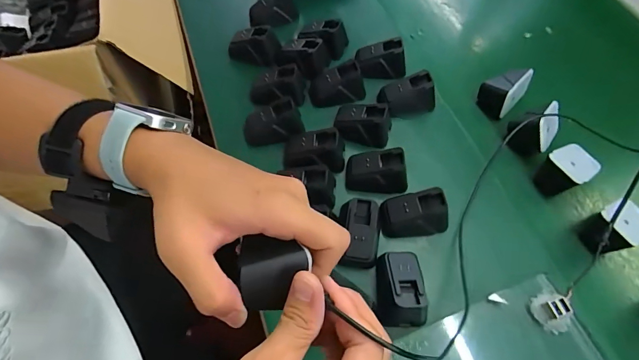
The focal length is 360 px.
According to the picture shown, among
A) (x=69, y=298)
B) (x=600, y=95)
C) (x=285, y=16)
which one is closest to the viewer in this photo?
(x=69, y=298)

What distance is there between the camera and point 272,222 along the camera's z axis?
216 millimetres

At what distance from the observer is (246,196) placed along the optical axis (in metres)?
0.216

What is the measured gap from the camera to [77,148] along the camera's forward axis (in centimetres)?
25.5

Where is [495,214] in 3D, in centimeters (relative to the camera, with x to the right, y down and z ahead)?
(19.9, 3.9, 41.2)

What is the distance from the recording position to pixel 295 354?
191mm

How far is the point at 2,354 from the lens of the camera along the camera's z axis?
9.47 inches

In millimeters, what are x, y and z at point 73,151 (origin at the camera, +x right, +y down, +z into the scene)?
(-171, -20, 254)

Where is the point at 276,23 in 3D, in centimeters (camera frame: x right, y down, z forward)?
(-6.4, -23.2, 54.4)

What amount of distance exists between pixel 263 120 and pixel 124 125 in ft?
0.632

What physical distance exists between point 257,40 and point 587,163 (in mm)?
426

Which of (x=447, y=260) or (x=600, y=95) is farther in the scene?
(x=600, y=95)

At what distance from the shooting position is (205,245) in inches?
8.10

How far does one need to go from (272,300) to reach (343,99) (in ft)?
1.026

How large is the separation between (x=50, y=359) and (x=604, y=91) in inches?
40.64

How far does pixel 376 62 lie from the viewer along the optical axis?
482 millimetres

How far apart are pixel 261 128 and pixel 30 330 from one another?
0.910ft

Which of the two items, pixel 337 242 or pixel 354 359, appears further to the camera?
pixel 337 242

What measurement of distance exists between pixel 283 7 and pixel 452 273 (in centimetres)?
43.0

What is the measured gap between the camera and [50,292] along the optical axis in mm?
328

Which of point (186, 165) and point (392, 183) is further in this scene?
point (392, 183)

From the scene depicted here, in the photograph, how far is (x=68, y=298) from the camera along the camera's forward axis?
1.128 ft

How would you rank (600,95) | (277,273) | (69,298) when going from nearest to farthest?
(277,273), (69,298), (600,95)
